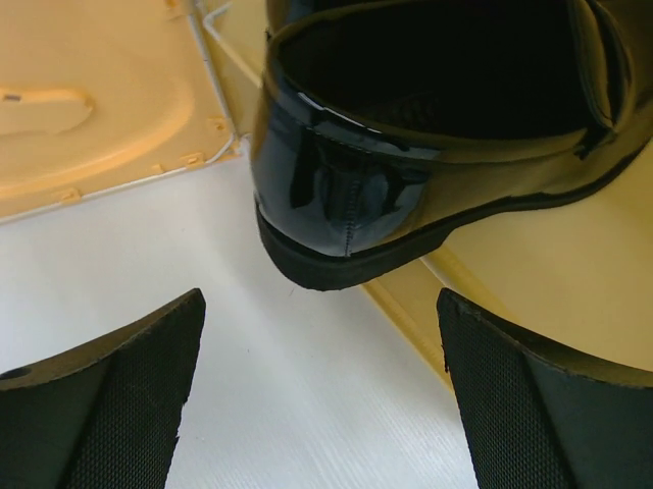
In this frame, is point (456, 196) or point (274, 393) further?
point (274, 393)

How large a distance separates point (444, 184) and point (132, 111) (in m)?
0.288

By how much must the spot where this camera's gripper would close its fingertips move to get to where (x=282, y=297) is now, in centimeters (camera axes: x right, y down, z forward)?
(-3.7, 2.7, 21.3)

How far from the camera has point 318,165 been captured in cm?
13.0

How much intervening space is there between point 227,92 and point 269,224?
21.5 centimetres

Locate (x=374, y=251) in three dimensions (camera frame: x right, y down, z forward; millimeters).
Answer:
(21, 2, 170)

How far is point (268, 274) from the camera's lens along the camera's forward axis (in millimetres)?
371

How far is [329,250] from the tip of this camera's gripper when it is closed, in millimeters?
23

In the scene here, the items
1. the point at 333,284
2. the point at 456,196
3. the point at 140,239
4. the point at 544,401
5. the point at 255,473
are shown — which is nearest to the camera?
the point at 544,401

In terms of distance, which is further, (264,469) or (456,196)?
(264,469)

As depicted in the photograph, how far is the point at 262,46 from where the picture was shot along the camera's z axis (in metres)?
0.262

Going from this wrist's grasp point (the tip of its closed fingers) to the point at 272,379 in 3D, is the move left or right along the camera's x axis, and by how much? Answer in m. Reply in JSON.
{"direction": "left", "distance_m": 0.042}

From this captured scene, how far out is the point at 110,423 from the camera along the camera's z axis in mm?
84

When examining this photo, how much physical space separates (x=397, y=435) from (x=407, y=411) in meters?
0.021

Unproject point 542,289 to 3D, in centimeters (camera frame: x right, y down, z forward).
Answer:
(11.1, 2.2, 20.1)

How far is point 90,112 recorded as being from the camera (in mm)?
312

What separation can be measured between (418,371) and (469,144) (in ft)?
0.822

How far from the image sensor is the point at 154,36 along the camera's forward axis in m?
0.270

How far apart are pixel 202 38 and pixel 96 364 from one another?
0.266m

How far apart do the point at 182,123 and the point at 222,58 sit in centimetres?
7.5

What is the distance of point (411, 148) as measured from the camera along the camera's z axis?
0.402 ft

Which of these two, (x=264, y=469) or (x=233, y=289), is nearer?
(x=264, y=469)

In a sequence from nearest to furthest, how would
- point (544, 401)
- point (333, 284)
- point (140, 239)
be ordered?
1. point (544, 401)
2. point (333, 284)
3. point (140, 239)

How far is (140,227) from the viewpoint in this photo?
1.286ft

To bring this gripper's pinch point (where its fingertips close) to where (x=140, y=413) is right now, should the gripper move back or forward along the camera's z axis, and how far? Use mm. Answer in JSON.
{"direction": "back", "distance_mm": 52}

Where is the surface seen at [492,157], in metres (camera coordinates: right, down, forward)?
(0.058, -0.031, 0.138)

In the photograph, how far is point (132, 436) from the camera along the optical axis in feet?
0.305
